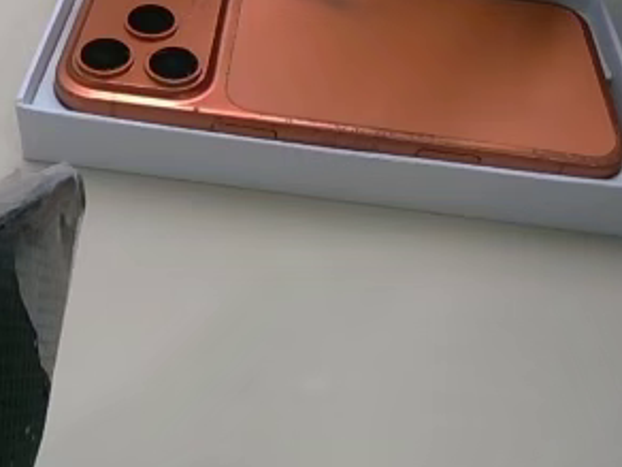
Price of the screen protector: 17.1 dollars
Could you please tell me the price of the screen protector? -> 17.1 dollars
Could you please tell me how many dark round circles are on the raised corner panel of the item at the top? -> There are three dark round circles.
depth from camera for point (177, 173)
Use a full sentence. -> The image puts point (177, 173) at a depth of 22.5 cm.
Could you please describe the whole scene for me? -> An orange phone lies back side up in an open white box near the top of the view. The box rests on a plain, pale surface. Part of something grey and dark green shows at the left edge.
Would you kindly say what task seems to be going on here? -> Unboxing or packing a phone
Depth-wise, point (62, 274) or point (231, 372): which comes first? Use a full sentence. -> Of point (231, 372) and point (62, 274), the one nearer the lens is point (62, 274).
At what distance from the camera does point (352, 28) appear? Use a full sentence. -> Along the camera's viewing axis, point (352, 28) is 25.1 cm out.
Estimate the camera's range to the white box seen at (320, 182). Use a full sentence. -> The depth at the white box seen at (320, 182) is 22.4 cm.
